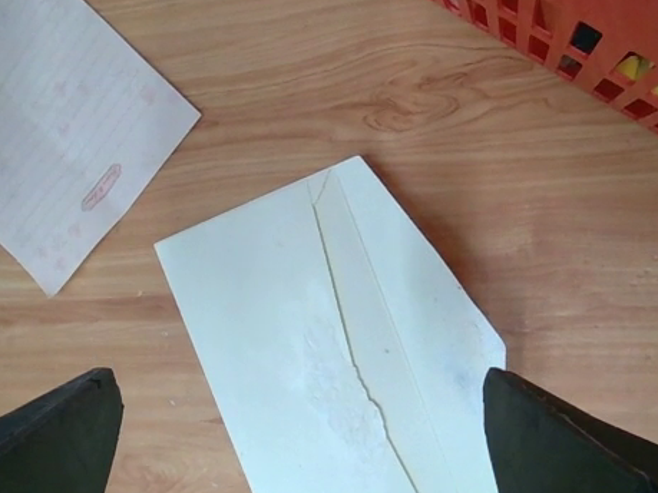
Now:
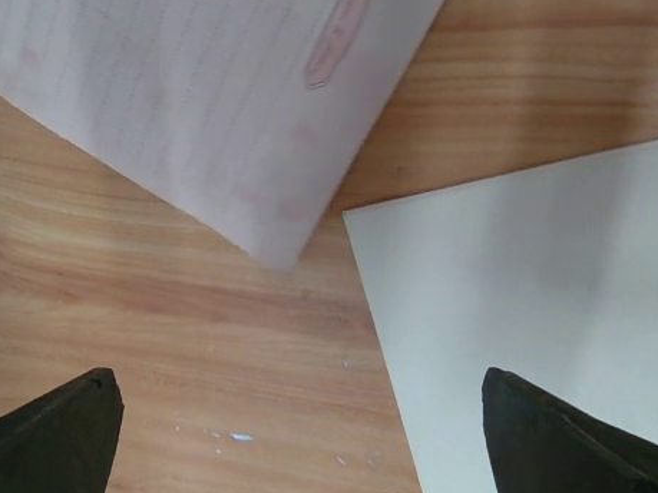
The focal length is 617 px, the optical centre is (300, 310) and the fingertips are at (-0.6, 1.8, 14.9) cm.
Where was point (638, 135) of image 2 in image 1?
[275, 186]
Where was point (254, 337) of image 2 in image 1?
[115, 327]
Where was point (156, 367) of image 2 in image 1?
[61, 360]
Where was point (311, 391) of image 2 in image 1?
[149, 357]
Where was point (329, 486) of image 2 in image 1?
[166, 423]
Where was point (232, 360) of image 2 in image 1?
[104, 345]
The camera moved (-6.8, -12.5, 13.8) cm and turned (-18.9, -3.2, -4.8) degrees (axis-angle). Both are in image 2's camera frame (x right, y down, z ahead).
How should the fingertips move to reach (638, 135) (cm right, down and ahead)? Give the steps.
Match in image 1: (275, 186)
Lens distortion: small
With the camera's turn undone = (275, 186) rotated by (18.9, 3.2, 4.8) degrees = (330, -50)
Disparity in x = 330 - 638 = -308 px
Pixels from centre = 330 - 300 = 30 px
Depth = (focal length · move right - pixels from centre · move ahead) / disparity = (617 · (-6.8) - 30 · 13.8) / (-308) = (-4195.6 - 414) / (-308) = -4609.6 / (-308) = 15.0 cm
Right of the camera = (x - centre x) · depth / focal length = (638 - 300) · 15.0 / 617 = 8.2 cm
Down from the camera = (y - centre y) · depth / focal length = (135 - 310) · 15.0 / 617 = -4.3 cm
Offset = (right, down, depth) - fingertips = (8.2, -4.3, 15.0) - (-0.6, 1.8, 14.9) = (8.8, -6.1, 0.1) cm
If I closed now, would that point be between the fingertips? no
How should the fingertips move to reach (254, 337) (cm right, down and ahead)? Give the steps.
Match in image 1: (115, 327)
Lens distortion: small
With the camera's turn undone = (115, 327) rotated by (18.9, 3.2, 4.8) degrees = (152, 104)
Disparity in y = 104 - 337 = -233 px
Pixels from centre = 104 - 310 = -206 px
Depth = (focal length · move down - pixels from centre · move ahead) / disparity = (617 · (-12.5) - (-206) · 13.8) / (-233) = (-7712.5 - (-2842.8)) / (-233) = -4869.7 / (-233) = 20.9 cm
Right of the camera = (x - centre x) · depth / focal length = (254 - 300) · 20.9 / 617 = -1.6 cm
Down from the camera = (y - centre y) · depth / focal length = (337 - 310) · 20.9 / 617 = 0.9 cm
Offset = (right, down, depth) - fingertips = (-1.6, 0.9, 20.9) - (-0.6, 1.8, 14.9) = (-1.0, -0.9, 6.0) cm
If I closed now, would that point be between the fingertips? no
